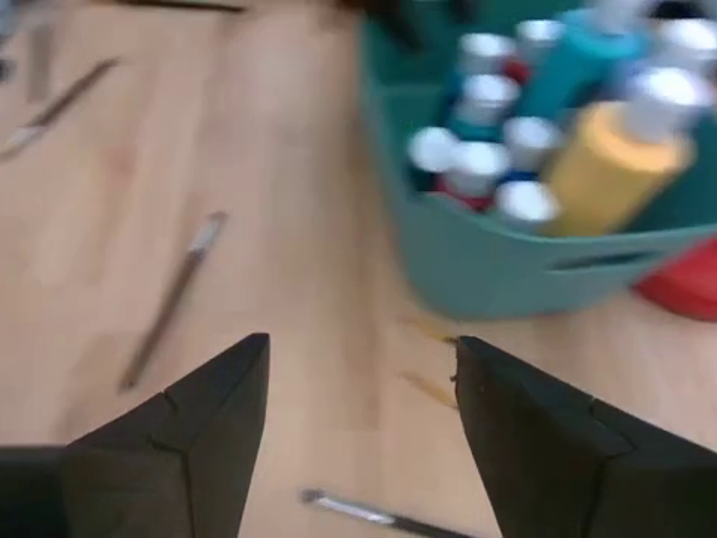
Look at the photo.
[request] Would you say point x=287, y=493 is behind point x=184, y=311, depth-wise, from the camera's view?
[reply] no
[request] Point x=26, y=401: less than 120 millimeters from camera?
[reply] no
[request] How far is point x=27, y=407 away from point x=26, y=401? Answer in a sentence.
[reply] I'd say 4 millimeters.
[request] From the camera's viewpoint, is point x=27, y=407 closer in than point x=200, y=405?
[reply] no
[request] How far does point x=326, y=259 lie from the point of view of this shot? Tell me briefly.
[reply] Depth: 349 millimeters.
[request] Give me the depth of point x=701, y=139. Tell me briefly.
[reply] 297 millimeters, roughly.
